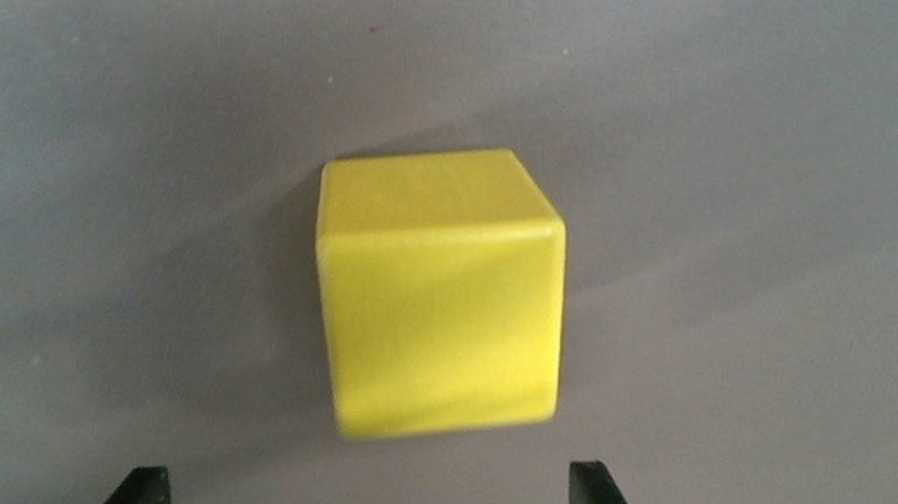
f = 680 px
the yellow block at pixel (440, 245) width across = 5.2 centimeters.
